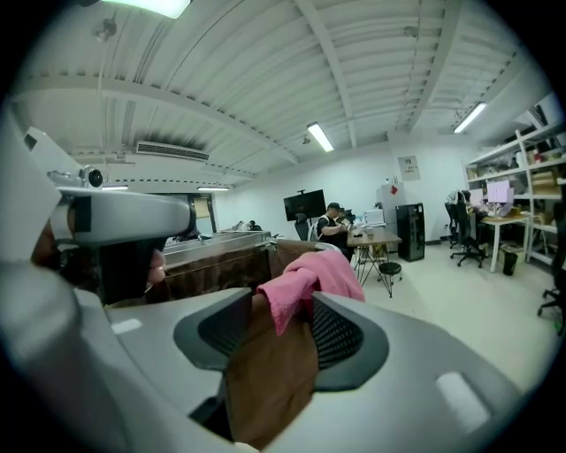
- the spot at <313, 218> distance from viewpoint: 3.80 metres
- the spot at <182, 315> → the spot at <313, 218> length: 3.87 metres
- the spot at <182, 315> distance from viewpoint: 0.05 metres
